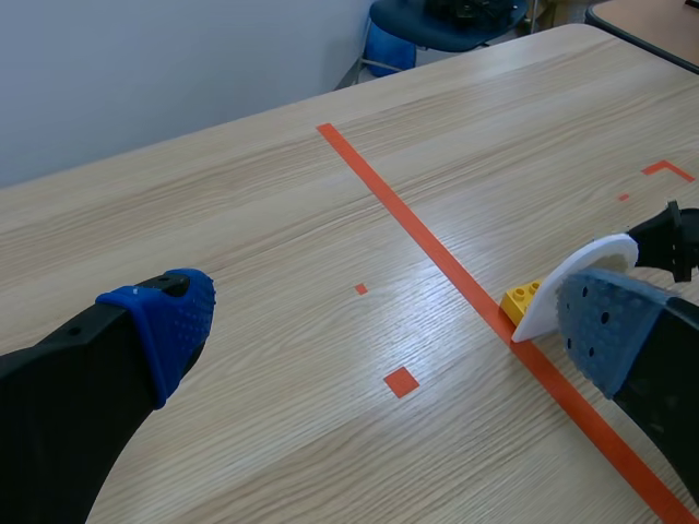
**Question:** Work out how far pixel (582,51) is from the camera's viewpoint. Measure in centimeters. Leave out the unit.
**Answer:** 64.2

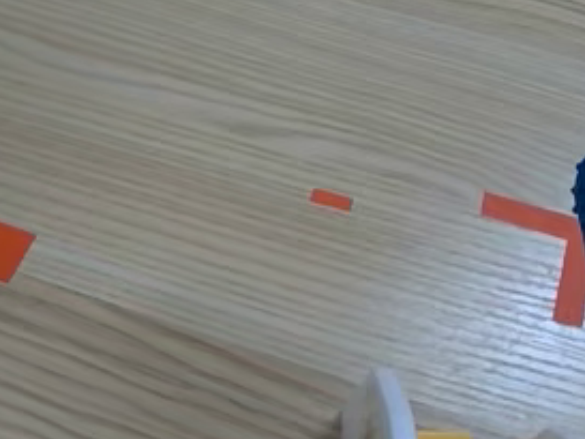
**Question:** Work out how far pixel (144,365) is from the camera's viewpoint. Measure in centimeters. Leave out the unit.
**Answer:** 29.0

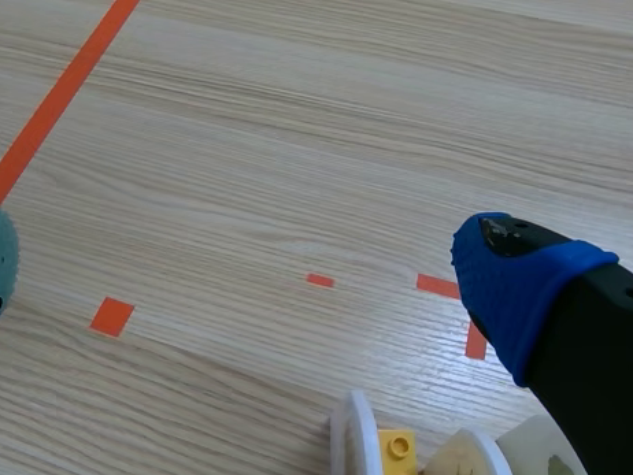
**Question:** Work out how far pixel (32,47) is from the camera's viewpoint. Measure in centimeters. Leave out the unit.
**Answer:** 39.5

